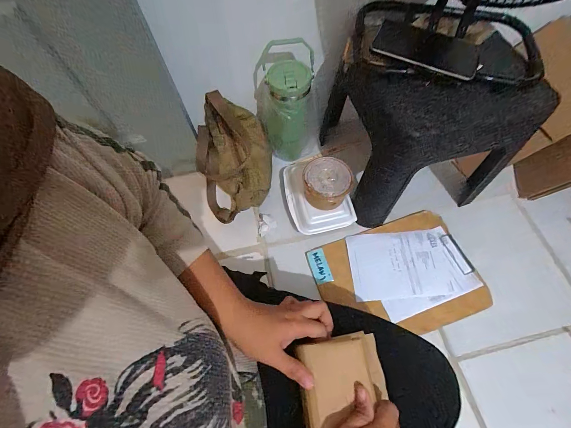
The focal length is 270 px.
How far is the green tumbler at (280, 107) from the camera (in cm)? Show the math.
Endpoints: (284, 39), (284, 160)
Actual size ≈ 26.5 cm
Apparent size = 160 - 39 = 121 px
Depth = focal length * actual size / apparent size = 270 * 26.5 / 121 = 59.1 cm
